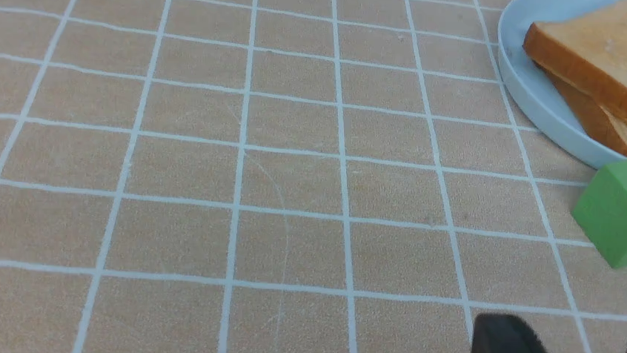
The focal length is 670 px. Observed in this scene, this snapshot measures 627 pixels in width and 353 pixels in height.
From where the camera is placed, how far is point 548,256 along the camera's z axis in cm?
29.4

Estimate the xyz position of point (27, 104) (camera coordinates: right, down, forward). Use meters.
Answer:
(-0.127, -0.032, 0.302)

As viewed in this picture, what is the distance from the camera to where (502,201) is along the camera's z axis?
314 mm

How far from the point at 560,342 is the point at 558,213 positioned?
0.240ft

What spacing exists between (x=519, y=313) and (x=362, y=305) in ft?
0.215

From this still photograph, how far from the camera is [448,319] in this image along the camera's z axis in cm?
26.1

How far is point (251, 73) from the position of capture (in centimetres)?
34.8

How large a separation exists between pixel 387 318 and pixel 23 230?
14.2cm

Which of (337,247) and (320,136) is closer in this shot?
(337,247)

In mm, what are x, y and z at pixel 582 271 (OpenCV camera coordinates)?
(118, 41, 292)

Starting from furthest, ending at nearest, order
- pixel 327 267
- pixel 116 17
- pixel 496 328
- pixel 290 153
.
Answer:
pixel 116 17, pixel 290 153, pixel 327 267, pixel 496 328

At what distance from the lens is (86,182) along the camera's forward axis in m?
0.276

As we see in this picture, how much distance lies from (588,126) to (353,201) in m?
0.143

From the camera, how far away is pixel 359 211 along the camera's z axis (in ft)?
0.959

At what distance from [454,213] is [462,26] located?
0.535ft

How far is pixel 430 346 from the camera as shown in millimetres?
250

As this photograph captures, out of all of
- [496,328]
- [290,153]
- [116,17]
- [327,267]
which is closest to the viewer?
[496,328]

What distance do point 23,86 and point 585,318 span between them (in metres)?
0.266

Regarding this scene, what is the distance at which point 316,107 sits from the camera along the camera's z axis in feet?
1.108

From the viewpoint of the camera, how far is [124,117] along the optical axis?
30.7 cm

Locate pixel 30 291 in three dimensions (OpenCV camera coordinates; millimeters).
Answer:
(-100, 41, 237)

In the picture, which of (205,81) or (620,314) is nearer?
(620,314)

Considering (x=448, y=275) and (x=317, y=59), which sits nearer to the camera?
(x=448, y=275)
